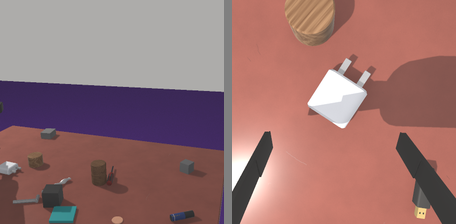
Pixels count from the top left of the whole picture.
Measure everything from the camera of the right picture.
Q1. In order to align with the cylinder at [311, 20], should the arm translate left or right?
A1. left

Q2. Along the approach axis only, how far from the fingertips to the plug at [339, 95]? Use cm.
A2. 3.6

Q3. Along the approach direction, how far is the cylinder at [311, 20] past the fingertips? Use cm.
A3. 5.3

